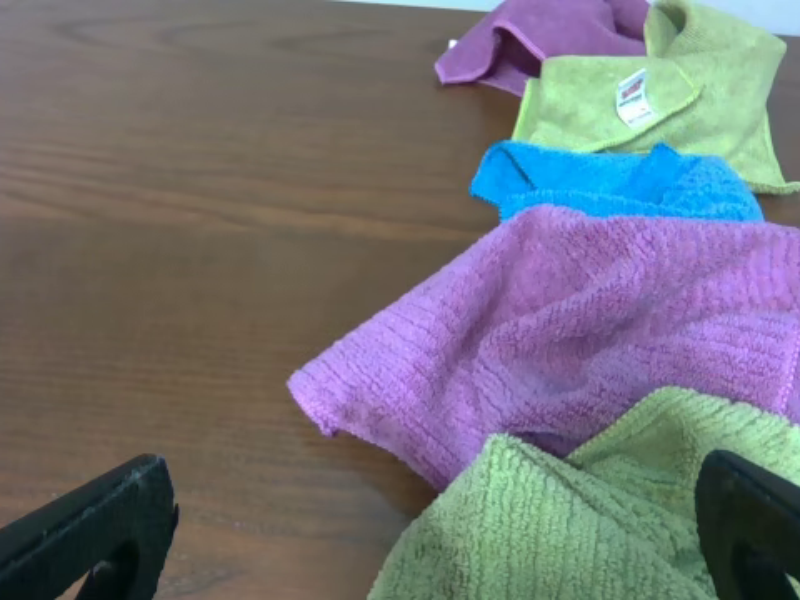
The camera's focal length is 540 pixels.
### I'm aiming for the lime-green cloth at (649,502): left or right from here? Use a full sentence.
The lateral correction needed for the lime-green cloth at (649,502) is to the right.

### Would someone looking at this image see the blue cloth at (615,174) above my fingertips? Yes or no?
Yes.

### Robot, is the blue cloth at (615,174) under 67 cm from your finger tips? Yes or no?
Yes.

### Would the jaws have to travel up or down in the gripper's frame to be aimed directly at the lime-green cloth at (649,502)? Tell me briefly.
The gripper should go down.

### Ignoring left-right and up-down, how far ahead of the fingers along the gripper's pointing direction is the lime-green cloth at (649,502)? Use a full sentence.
The forward offset of the lime-green cloth at (649,502) from the gripper's fingertips along the gripper's axis is 5.8 cm.

